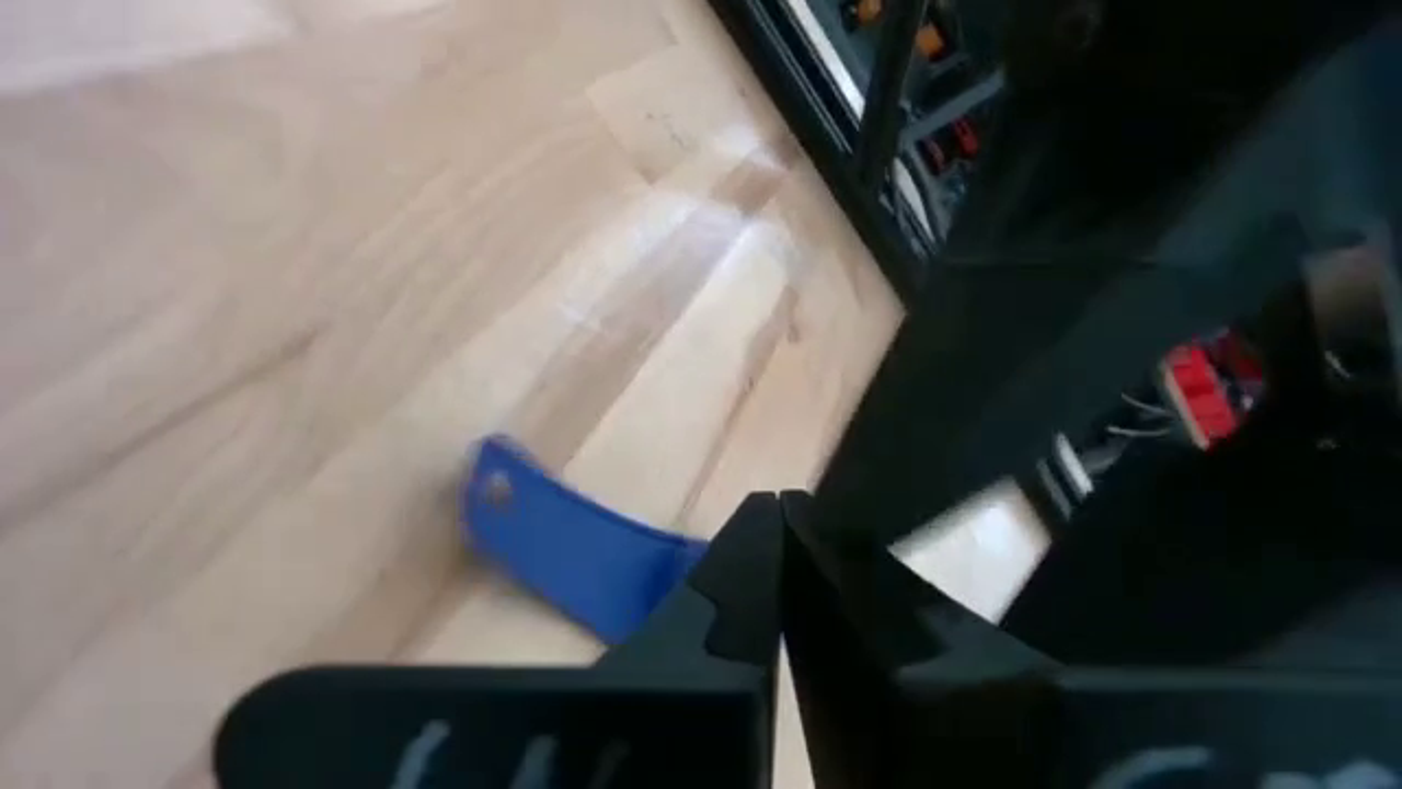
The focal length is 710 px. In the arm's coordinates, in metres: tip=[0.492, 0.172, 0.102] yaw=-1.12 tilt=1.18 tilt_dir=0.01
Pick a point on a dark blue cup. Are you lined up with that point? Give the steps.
Dark blue cup: at (559, 544)
Spot straight below the gripper: (773, 520)
Gap right in the picture ≈ 0.022 m (measured in the arm's xy plane; from this camera angle, the point appears left of the landing spot)
Gap up in the picture ≈ 0.032 m (measured in the arm's xy plane; from this camera angle, the point appears below the landing spot)
Picture right, in the arm's axes = (cos(yaw), sin(yaw)) = (cos(-1.12), sin(-1.12)) = (0.436, -0.900)
Picture up, in the arm's axes = (-sin(yaw), cos(yaw)) = (0.900, 0.436)
Move = gap right × picture right + gap up × picture up = 0.022 × (0.436, -0.900) + 0.032 × (0.900, 0.436) = (0.038, -0.006) m
Goal = tip + move = (0.492, 0.172) + (0.038, -0.006) = (0.530, 0.166) m
Length of the move = √(0.038² + (-0.006)²) = 0.038 m
Lined up (within 0.02 m)? 0.038 ≥ 0.02, so no
